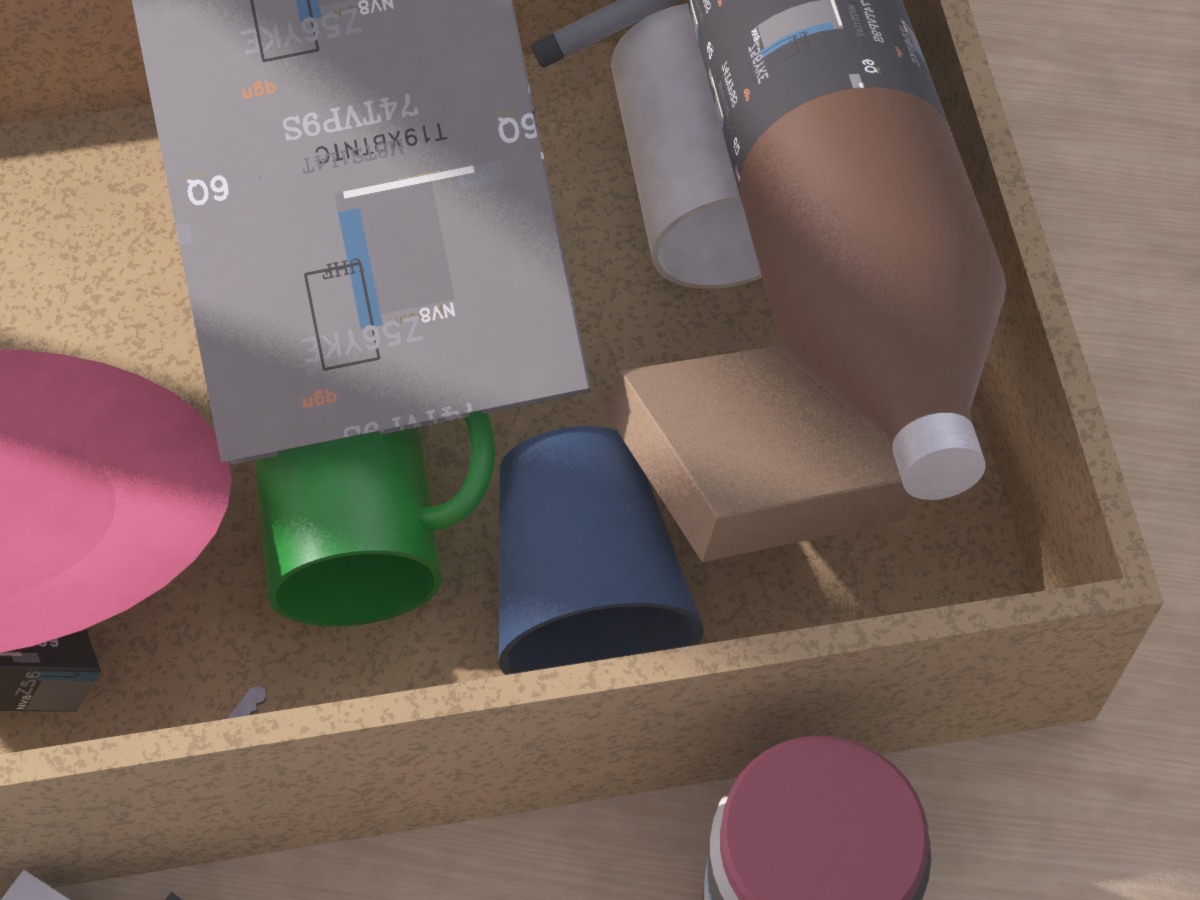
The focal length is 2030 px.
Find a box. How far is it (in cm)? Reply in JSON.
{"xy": [754, 452], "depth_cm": 80.9}
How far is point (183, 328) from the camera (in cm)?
93.9
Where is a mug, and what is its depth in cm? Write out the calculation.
Position in the image: (356, 517)
Opposite edges: (264, 549), (476, 506)
Apparent span = √((476 − 264)² + (549 − 506)²) = 216 px
Real span ≈ 8.8 cm
Depth = focal length × real span ÷ apparent span = 2030 × 8.8 ÷ 216 = 82.7 cm
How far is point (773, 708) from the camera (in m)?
0.77
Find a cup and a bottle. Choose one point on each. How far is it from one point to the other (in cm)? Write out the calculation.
Cup: pixel (585, 556), depth ≈ 79.4 cm
Bottle: pixel (860, 218), depth ≈ 74.2 cm
Offset in the image plane ≈ 16.2 cm
Depth offset = 79.4 − 74.2 = 5.2 cm
Distance = √(offset in the image plane² + depth offset²) = √(16.2² + 5.2²) = 17.0 cm
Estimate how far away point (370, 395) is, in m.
0.82
